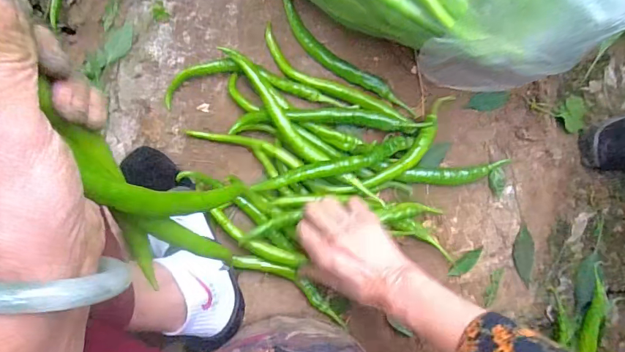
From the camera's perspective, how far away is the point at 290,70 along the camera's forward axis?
1.864ft

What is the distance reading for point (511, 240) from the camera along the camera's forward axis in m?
0.595

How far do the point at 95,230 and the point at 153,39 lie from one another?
428 millimetres

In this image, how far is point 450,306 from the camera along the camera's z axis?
1.254 ft

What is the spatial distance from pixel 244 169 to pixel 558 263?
50.4cm

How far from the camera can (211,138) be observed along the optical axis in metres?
0.544

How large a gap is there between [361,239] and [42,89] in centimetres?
32.8

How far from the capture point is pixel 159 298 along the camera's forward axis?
1.347 ft

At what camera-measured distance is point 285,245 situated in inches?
21.51

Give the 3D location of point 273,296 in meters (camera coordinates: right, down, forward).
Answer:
(-0.051, 0.157, 0.552)

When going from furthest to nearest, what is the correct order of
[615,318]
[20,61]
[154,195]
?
[615,318] > [154,195] > [20,61]

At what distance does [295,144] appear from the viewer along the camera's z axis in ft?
1.720

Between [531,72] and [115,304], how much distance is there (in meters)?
0.383

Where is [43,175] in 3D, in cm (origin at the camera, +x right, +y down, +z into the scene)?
(-10.9, 0.0, 17.1)

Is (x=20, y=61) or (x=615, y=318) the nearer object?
(x=20, y=61)

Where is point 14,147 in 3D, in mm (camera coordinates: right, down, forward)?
(-117, -11, 166)

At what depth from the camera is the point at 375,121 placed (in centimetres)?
55.1

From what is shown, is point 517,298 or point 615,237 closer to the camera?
point 517,298

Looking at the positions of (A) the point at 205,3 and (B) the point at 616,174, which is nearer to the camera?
(A) the point at 205,3

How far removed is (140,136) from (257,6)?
0.236 meters

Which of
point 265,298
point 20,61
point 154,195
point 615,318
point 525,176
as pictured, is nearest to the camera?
point 20,61

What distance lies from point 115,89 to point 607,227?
814 millimetres

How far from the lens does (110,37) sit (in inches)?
22.87
